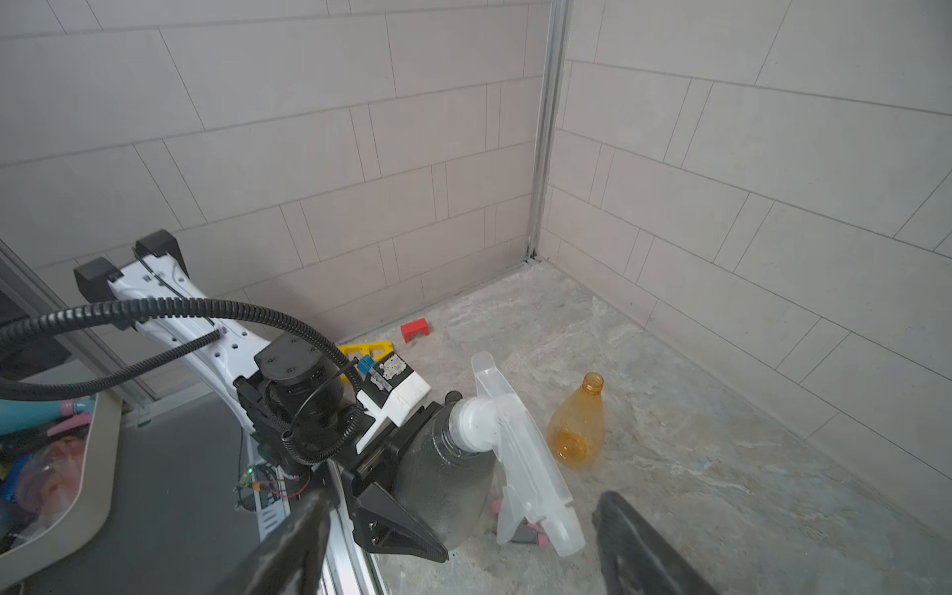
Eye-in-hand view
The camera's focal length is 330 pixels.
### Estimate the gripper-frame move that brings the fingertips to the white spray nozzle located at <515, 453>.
1.1in to the right; 2.1in down; 2.7in forward

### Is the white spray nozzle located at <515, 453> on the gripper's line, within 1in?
nope

